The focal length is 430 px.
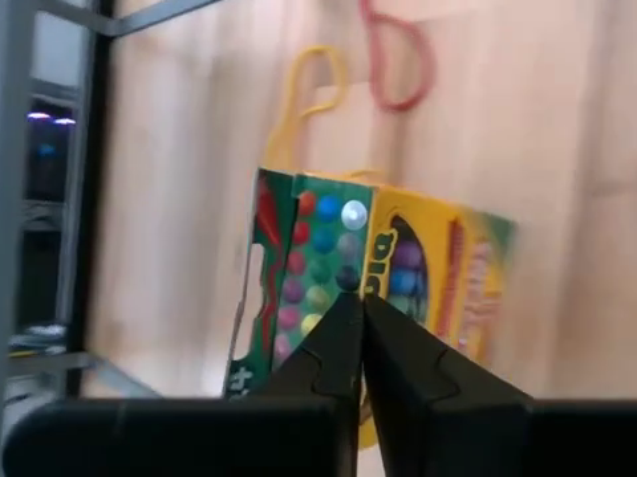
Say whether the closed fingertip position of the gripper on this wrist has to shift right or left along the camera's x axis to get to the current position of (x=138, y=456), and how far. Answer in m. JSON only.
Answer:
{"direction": "left", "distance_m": 0.027}

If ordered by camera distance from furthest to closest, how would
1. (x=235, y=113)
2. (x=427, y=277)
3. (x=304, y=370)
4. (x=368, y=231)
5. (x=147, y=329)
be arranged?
(x=147, y=329) > (x=235, y=113) > (x=427, y=277) > (x=368, y=231) > (x=304, y=370)

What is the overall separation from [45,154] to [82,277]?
0.370 feet

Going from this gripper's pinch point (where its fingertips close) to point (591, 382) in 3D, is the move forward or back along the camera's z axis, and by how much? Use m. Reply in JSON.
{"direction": "forward", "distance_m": 0.038}

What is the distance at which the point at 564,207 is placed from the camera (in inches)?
6.07

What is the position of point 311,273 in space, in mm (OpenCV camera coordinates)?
(-2, 9, 113)

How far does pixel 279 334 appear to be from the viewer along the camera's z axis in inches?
4.65

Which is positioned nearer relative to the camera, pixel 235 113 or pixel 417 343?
pixel 417 343

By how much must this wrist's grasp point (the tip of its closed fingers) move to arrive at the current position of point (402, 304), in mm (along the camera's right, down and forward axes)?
(12, -2, 9)

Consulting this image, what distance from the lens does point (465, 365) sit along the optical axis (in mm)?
68

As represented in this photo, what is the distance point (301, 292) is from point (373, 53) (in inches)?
5.54

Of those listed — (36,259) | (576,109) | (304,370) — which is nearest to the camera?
(304,370)

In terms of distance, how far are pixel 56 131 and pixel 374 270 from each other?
1.237 ft

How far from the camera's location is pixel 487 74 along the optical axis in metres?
0.172

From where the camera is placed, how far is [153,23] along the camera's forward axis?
12.79 inches

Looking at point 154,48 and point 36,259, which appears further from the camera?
point 36,259

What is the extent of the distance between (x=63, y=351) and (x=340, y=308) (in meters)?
0.393

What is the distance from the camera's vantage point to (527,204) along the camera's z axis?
0.162 m

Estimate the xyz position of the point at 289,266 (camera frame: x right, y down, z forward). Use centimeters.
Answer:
(-0.8, 0.8, 11.8)

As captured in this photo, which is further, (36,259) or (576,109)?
(36,259)

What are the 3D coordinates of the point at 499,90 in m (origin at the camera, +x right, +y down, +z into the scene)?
(0.072, -0.059, 0.169)

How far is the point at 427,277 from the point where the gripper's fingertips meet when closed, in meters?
0.027

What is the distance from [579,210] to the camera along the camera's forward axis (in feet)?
0.496

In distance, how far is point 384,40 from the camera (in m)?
0.202

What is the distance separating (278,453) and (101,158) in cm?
39.3

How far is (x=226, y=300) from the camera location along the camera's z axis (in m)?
0.266

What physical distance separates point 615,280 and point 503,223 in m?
0.042
